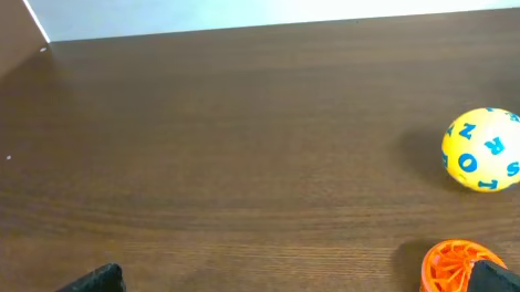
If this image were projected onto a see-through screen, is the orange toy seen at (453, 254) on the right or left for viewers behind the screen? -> left
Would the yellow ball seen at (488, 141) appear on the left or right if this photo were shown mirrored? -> left
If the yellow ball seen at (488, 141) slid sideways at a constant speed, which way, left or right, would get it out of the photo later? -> left
